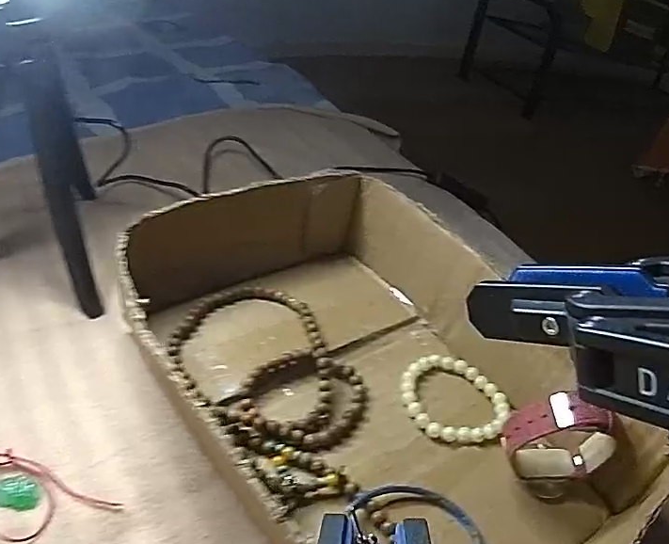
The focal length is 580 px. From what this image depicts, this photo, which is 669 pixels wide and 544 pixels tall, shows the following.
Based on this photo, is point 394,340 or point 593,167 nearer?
point 394,340

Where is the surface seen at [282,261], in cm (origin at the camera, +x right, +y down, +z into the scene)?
(-3.3, -0.7, 36.9)

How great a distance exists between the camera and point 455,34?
6.701 feet

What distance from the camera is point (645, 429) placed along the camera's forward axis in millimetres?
239

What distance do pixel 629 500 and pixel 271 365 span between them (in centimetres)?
19.8

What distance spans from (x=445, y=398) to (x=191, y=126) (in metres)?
0.366

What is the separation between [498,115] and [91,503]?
5.525 ft

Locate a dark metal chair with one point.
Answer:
(517, 39)

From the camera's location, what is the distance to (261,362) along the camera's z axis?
0.300 m

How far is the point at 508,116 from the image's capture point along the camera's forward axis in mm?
1700

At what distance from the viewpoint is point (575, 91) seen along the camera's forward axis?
211.7cm

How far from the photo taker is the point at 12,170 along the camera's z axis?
0.440m

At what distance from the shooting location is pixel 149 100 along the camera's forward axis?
0.608 meters

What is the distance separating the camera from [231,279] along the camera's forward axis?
0.349 meters

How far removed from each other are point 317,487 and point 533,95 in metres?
1.740

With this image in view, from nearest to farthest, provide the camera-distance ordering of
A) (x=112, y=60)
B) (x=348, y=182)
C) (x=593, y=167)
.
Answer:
(x=348, y=182)
(x=112, y=60)
(x=593, y=167)

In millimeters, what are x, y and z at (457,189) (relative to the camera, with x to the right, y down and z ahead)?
(113, -79, 532)

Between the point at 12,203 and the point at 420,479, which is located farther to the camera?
the point at 12,203
